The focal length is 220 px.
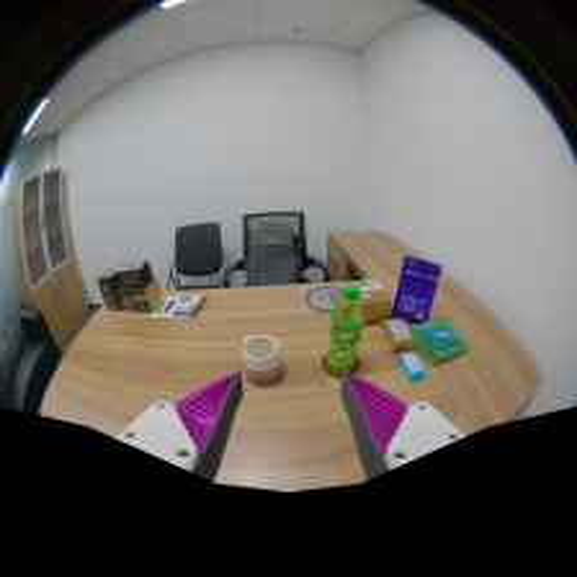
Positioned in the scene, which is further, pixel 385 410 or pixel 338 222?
pixel 338 222

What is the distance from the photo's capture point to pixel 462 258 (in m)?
0.605

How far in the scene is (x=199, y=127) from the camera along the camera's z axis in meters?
1.120

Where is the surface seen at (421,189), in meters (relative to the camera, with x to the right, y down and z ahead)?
(0.568, -0.424, 0.784)

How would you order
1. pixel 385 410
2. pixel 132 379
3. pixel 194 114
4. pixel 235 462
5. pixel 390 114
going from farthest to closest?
pixel 194 114
pixel 390 114
pixel 132 379
pixel 235 462
pixel 385 410

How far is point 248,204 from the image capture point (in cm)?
139.2

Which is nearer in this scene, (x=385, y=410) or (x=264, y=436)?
(x=385, y=410)

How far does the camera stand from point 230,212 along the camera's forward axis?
1412 millimetres

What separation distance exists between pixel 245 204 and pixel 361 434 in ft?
4.851

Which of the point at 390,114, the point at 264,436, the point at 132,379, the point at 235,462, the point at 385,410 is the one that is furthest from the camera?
the point at 390,114

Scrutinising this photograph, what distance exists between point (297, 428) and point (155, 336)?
0.406 metres

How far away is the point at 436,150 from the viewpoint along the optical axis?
0.603m

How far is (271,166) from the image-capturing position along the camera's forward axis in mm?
1278

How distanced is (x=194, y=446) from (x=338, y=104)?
1639mm

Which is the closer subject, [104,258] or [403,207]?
[403,207]

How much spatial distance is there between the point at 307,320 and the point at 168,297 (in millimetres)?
444

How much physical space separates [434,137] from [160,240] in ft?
5.924

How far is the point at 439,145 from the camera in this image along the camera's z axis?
0.575 meters

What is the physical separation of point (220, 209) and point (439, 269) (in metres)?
1.354

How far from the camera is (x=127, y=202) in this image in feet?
4.347

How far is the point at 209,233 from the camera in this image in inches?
53.40

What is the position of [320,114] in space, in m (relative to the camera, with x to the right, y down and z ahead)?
(0.196, -1.100, 1.106)

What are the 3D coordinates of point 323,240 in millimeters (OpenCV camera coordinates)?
(229, -319, 1515)
